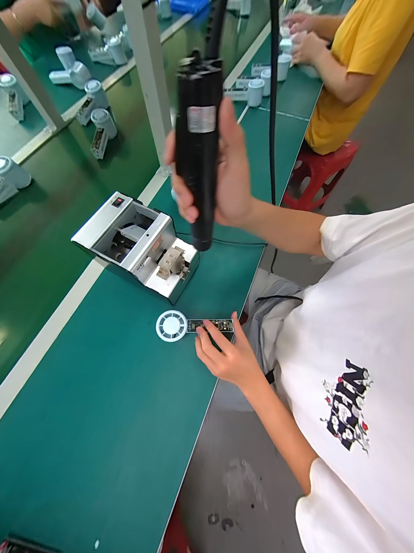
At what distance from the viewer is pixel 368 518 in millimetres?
190

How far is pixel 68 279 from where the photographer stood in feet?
2.502

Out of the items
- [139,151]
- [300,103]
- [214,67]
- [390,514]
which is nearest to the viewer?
[214,67]

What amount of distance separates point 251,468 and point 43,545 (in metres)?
0.945

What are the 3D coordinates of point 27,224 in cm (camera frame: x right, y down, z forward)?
(-59.9, -17.3, 58.9)

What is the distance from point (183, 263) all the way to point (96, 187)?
715mm

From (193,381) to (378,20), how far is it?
4.069 feet

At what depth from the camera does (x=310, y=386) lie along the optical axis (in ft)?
0.910

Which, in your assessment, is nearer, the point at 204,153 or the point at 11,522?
the point at 204,153

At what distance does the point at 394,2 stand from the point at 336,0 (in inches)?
42.77

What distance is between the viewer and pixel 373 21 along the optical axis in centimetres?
57.9

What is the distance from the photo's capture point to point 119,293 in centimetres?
49.2

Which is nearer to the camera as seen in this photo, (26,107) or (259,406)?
(259,406)

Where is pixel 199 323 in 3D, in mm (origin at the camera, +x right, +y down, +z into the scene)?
(-15, 94, 358)

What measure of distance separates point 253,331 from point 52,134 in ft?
3.121

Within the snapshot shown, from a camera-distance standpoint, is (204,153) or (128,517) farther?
(128,517)

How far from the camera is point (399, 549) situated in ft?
0.527

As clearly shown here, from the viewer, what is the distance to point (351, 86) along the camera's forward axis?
671mm

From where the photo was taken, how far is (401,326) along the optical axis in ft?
0.637

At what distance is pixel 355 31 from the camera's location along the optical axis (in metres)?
0.651

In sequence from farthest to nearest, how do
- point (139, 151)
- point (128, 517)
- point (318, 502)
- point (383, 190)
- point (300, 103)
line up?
point (383, 190), point (139, 151), point (300, 103), point (128, 517), point (318, 502)

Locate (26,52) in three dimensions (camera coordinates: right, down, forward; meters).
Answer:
(-0.837, -1.037, 0.818)

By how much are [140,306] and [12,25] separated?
4.133 ft
